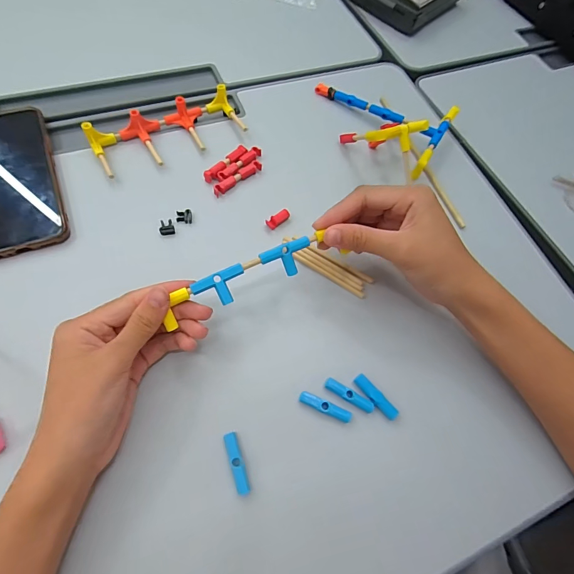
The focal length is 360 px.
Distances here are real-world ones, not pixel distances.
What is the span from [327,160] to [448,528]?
0.346m

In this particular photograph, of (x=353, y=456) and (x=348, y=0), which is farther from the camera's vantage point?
(x=348, y=0)

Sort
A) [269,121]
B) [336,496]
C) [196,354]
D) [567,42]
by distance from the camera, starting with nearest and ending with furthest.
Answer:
[336,496]
[196,354]
[269,121]
[567,42]

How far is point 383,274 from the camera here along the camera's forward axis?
32.8 cm

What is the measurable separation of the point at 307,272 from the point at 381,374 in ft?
0.358

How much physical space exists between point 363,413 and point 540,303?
251mm

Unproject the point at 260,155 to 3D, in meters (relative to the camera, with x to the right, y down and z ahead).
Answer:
(-0.028, -0.141, 0.381)

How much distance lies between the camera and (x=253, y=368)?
0.946 ft

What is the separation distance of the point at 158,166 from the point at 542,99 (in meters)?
0.590

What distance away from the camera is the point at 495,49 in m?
0.537

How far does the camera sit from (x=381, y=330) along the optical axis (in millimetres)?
310

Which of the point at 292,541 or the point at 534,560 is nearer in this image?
the point at 292,541

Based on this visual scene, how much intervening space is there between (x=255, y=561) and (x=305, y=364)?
13.6 cm

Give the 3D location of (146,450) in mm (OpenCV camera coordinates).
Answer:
(-98, 114, 250)

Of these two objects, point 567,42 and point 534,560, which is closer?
point 567,42

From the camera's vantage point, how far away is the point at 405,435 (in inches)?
10.81

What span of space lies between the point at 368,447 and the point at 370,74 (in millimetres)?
441

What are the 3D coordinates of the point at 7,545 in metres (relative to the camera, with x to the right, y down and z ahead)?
(-0.147, 0.136, 0.188)

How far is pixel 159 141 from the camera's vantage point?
0.372m

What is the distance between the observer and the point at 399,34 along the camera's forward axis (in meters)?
0.517

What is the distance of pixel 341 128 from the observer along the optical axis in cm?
41.1

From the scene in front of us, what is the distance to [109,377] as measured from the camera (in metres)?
0.215

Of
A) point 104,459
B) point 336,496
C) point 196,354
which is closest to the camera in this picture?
point 104,459
